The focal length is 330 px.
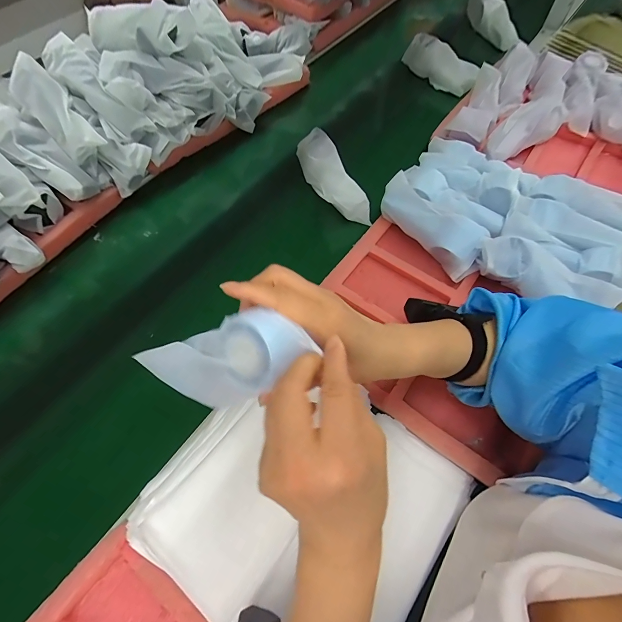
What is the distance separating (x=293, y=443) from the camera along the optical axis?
17.6 cm

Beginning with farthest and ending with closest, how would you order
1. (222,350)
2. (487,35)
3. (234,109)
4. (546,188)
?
(487,35) → (234,109) → (546,188) → (222,350)

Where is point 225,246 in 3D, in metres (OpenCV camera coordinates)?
(-0.181, -0.138, 0.705)

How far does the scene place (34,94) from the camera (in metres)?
0.51

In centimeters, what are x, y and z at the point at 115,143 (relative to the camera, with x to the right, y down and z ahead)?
(-32.9, -28.1, 55.8)

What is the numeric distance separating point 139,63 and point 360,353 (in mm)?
612

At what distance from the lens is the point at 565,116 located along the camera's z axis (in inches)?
23.34

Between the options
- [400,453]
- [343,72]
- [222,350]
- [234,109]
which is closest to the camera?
[222,350]

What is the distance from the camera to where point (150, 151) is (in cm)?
56.6

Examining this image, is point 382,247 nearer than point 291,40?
Yes

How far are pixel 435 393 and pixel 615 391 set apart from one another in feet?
0.73

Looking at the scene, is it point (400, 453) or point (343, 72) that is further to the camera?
point (343, 72)

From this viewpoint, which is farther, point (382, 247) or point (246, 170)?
point (246, 170)

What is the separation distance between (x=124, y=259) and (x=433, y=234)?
0.59 metres

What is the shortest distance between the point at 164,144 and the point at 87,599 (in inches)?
24.94

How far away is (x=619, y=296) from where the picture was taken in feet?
1.37

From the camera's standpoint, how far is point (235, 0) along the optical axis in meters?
0.85

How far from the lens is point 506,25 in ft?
2.51

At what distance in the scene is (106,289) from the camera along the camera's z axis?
67.6 cm

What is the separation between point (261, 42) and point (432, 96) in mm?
412

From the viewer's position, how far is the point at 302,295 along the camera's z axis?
24.4 centimetres

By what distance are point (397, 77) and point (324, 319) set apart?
90.0 cm

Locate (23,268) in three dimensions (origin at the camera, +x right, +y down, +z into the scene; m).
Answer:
(-0.431, -0.063, 0.498)
